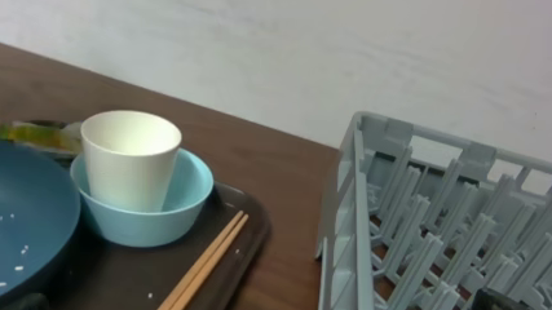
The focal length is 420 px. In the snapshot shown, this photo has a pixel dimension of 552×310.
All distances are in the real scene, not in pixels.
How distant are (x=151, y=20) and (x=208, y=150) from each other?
234 millimetres

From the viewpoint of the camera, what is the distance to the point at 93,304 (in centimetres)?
27.7

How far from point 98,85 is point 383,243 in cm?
46.2

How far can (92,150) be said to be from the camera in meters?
0.301

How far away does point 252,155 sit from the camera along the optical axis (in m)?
0.541

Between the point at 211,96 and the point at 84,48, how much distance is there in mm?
221

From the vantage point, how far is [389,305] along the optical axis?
33.0 cm

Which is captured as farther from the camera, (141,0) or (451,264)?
(141,0)

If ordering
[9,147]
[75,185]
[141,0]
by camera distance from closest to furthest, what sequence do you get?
[75,185], [9,147], [141,0]

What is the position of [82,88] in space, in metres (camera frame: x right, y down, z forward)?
(-0.281, -0.096, 0.595)

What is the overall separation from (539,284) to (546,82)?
0.891ft

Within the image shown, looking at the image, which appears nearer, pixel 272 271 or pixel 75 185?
pixel 75 185

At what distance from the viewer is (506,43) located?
533mm

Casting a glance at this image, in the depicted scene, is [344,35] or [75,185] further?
[344,35]

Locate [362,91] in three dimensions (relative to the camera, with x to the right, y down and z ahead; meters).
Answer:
(0.118, -0.087, 0.589)

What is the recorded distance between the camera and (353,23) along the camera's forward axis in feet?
1.840

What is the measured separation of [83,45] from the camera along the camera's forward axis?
0.655 metres

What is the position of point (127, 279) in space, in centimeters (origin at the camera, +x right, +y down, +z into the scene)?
(-11.2, 9.4, 30.5)

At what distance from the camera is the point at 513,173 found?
488mm

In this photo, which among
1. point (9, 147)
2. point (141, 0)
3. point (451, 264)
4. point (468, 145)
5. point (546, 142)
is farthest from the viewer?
point (141, 0)

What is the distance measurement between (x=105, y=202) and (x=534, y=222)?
469 mm

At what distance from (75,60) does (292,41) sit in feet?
1.170

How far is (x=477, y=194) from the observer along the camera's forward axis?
0.492 meters
